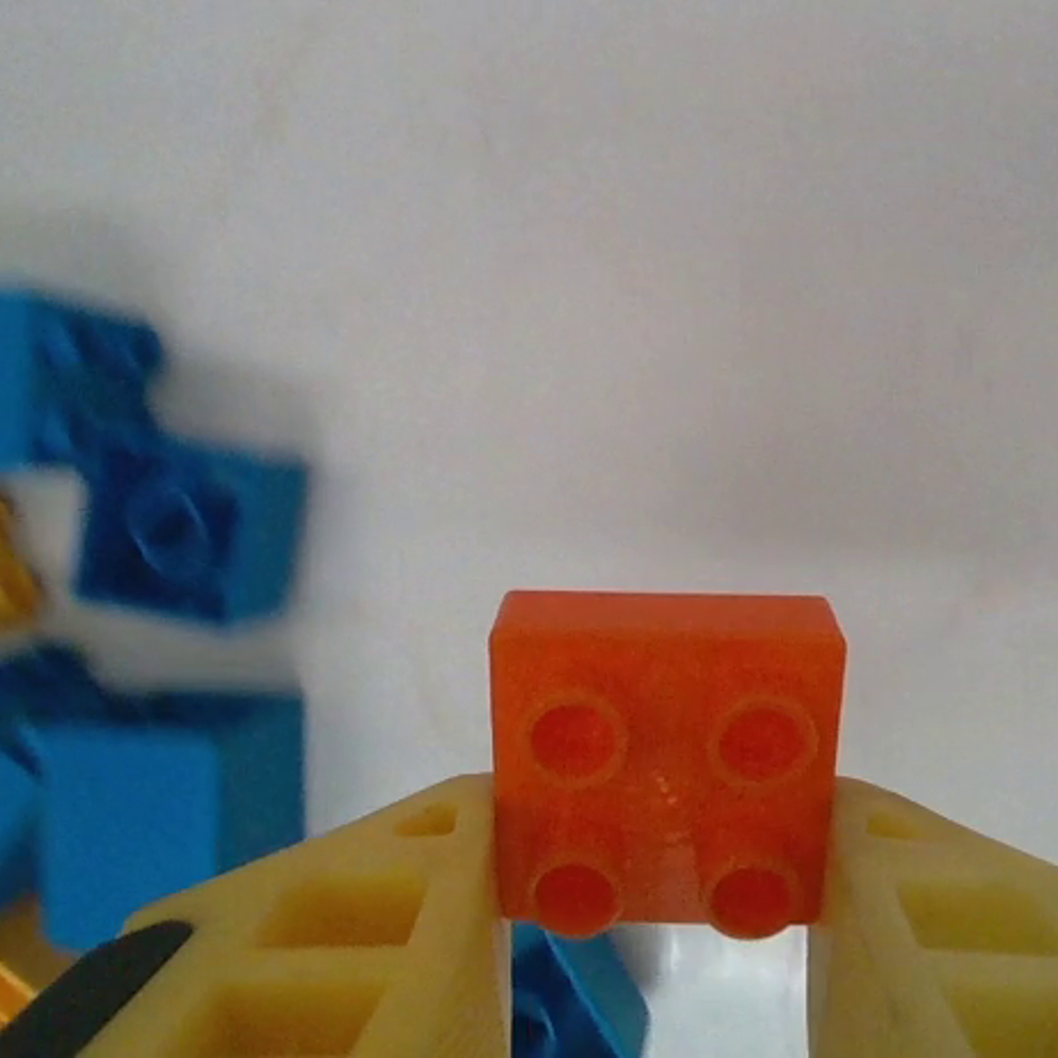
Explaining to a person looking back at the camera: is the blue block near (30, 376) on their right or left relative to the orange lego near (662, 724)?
right

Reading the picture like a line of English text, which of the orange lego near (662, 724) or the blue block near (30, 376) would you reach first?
the blue block

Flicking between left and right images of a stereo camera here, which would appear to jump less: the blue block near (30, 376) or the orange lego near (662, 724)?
the blue block

